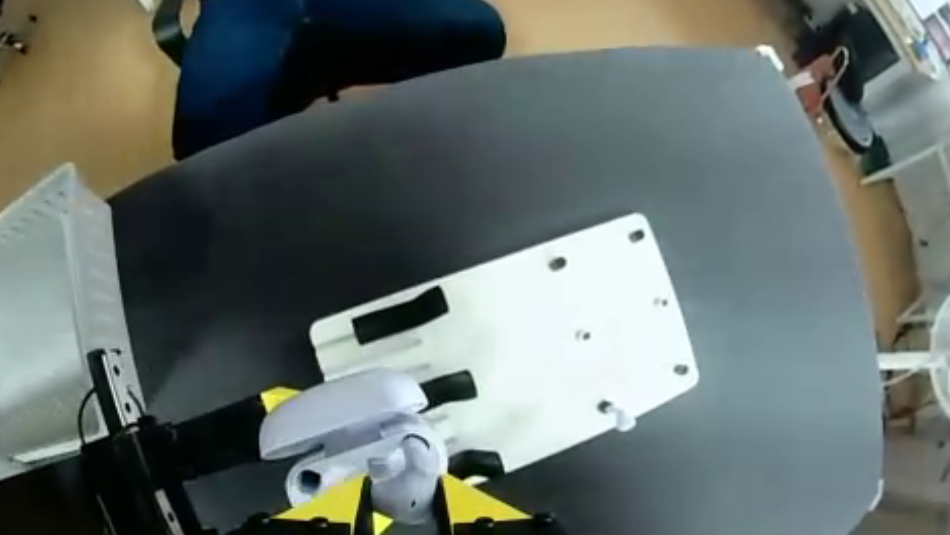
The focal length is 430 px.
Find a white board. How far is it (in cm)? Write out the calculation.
Location: (556, 339)
Endpoints: (476, 268), (543, 457)
Size in the image = sqrt((543 - 476)**2 + (457 - 268)**2) = 201 px
Actual size ~ 15.8 cm
Distance = focal length * actual size / size in the image = 430 * 15.8 / 201 = 33.8 cm
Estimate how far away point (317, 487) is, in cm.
12.4
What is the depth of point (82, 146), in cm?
114.3
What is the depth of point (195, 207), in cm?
33.8
